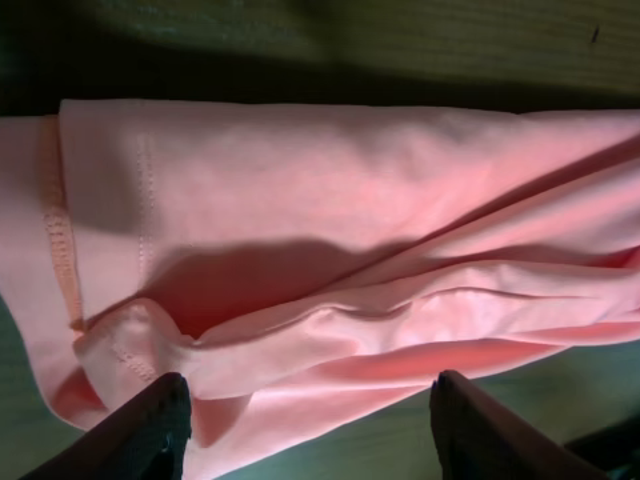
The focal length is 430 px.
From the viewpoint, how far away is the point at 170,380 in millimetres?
86

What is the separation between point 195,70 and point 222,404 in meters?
0.105

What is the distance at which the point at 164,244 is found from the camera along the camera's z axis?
4.54 inches

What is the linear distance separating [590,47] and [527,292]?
3.77 inches

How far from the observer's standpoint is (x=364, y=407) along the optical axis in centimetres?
22.0

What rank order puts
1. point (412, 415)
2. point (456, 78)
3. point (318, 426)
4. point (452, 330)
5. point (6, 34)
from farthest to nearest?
point (412, 415) → point (318, 426) → point (452, 330) → point (456, 78) → point (6, 34)

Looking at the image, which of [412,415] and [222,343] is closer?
[222,343]

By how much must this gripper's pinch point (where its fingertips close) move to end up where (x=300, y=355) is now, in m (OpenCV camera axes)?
(-0.004, 0.004, 0.047)

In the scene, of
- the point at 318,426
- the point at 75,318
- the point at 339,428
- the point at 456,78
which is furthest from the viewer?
the point at 339,428

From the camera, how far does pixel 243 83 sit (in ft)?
0.404

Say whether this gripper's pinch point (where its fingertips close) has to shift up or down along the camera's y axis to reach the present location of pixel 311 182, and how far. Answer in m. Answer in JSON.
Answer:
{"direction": "up", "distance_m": 0.050}

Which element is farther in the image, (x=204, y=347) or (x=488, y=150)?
(x=488, y=150)

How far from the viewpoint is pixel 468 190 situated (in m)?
0.151

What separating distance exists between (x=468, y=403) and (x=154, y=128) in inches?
3.45

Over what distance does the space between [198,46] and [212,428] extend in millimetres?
117

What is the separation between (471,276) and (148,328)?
0.371ft

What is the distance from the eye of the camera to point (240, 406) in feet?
0.495

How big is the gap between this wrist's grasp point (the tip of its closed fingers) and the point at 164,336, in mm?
46

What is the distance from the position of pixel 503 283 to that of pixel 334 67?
0.102 m

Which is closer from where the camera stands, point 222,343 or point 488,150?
point 222,343

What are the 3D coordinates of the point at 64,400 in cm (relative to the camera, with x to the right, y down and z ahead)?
(-8.6, 5.4, 14.3)

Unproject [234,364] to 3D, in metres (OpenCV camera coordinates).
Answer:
(-0.026, 0.037, 0.129)

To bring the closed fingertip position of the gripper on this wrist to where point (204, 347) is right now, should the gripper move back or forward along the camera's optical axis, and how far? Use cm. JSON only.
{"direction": "forward", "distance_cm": 2.2}

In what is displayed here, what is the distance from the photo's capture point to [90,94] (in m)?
0.110

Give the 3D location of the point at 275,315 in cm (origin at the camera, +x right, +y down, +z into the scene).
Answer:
(-1.3, 2.2, 12.9)

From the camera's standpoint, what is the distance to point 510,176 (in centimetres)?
15.6

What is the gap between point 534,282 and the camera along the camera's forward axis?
171 mm
